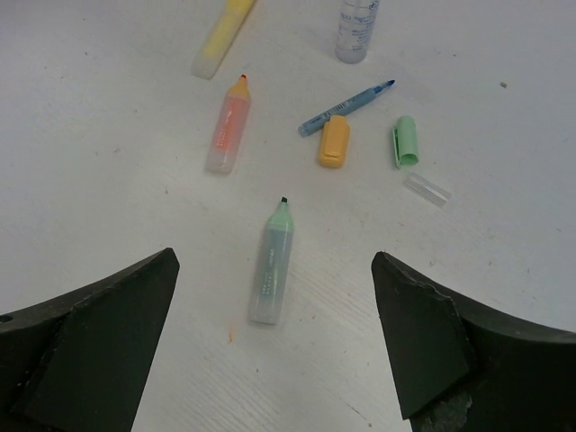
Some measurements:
[INFO] depth reading for the surface at <290, 132>: 13.0 inches
[INFO] depth of the surface at <248, 166>: 12.6 inches
[INFO] the surface at <364, 183> depth estimate: 12.3 inches
[INFO] camera depth of the surface at <145, 402>: 10.3 inches
[INFO] the surface at <435, 287> depth from viewpoint: 4.1 inches
[INFO] lens-to-surface at <362, 194> distance: 12.1 inches
